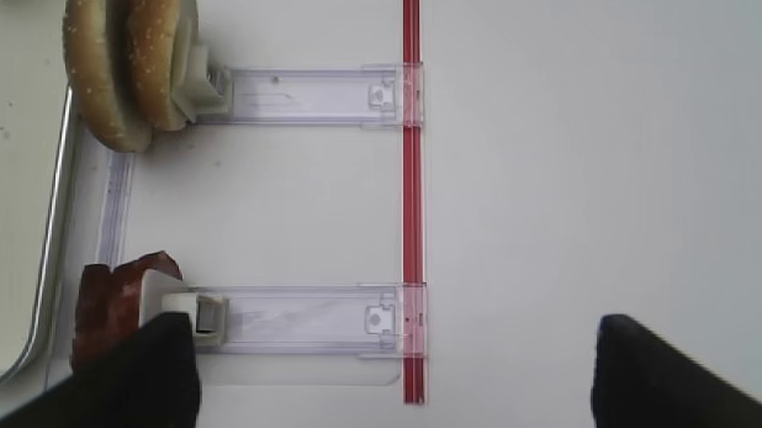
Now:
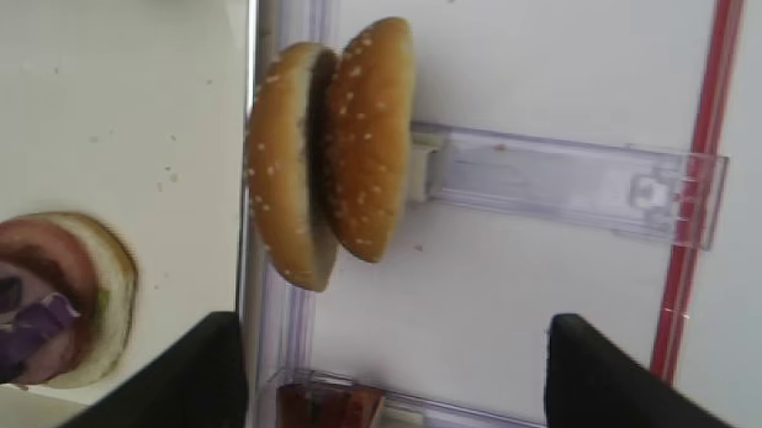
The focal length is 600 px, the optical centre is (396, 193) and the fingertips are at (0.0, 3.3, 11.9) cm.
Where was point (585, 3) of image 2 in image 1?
out of view
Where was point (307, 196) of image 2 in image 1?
[105, 19]
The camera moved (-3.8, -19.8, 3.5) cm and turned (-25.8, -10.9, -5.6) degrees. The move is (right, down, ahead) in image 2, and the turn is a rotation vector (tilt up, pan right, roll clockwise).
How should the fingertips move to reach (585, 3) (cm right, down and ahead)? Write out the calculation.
Same point in image 1: out of view, so can't triangulate
Depth by eye ≈ 24.3 cm
Right of the camera = (x - centre x) · depth / focal length = (585 - 396) · 24.3 / 600 = 7.7 cm
Down from the camera = (y - centre y) · depth / focal length = (3 - 193) · 24.3 / 600 = -7.7 cm
From the fingertips = (right, down, depth) - fingertips = (7.7, -7.7, 24.3) - (0.0, 3.3, 11.9) = (7.7, -11.0, 12.4) cm
Between the fingers? no
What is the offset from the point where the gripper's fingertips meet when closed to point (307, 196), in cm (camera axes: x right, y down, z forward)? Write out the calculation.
Same point in image 1: (105, 19)
Lens distortion: small
Corrected for the turn = (105, 19) rotated by (25.8, 10.9, 5.6) degrees = (212, -346)
Disparity in y = -346 - 196 = -542 px
Pixels from centre = -346 - 193 = -539 px
Depth = (focal length · move down - pixels from centre · move ahead) / disparity = (600 · (-19.8) - (-539) · 3.5) / (-542) = (-11880 - (-1886.5)) / (-542) = -9993.5 / (-542) = 18.4 cm
Right of the camera = (x - centre x) · depth / focal length = (307 - 396) · 18.4 / 600 = -2.7 cm
Down from the camera = (y - centre y) · depth / focal length = (196 - 193) · 18.4 / 600 = 0.1 cm
From the fingertips = (right, down, depth) - fingertips = (-2.7, 0.1, 18.4) - (0.0, 3.3, 11.9) = (-2.7, -3.2, 6.5) cm
Between the fingers? no
